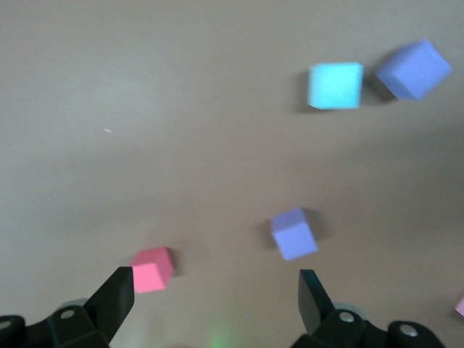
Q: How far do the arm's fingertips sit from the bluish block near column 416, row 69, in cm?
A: 41.2
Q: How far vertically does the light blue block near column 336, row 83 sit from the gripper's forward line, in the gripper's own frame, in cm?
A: up by 17.7
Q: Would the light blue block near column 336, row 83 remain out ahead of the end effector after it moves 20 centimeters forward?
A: Yes.
